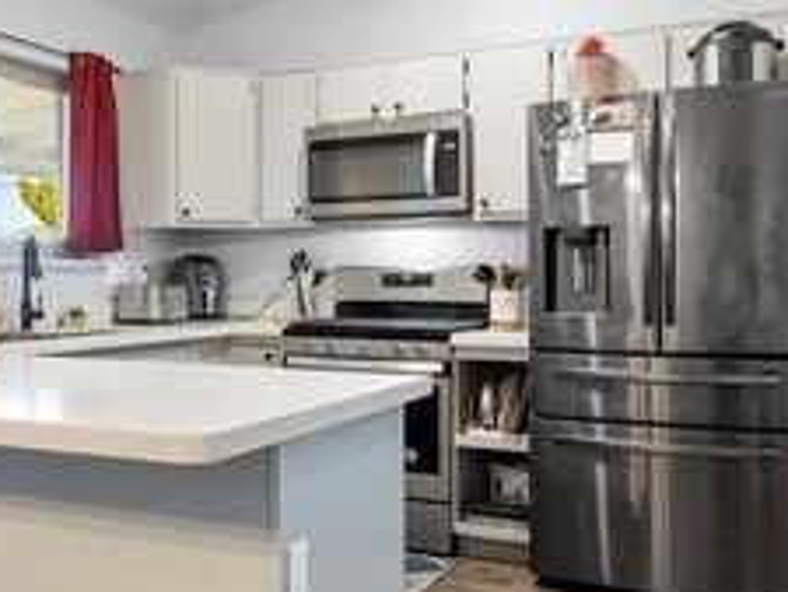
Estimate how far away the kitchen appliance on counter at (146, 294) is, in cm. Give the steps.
Edges: (111, 297), (189, 297)
True size ~ 38.0 cm
Size in the image = 189 - 111 = 78 px
Focal length ~ 950 px
Distance = focal length * true size / size in the image = 950 * 38.0 / 78 = 462.8 cm
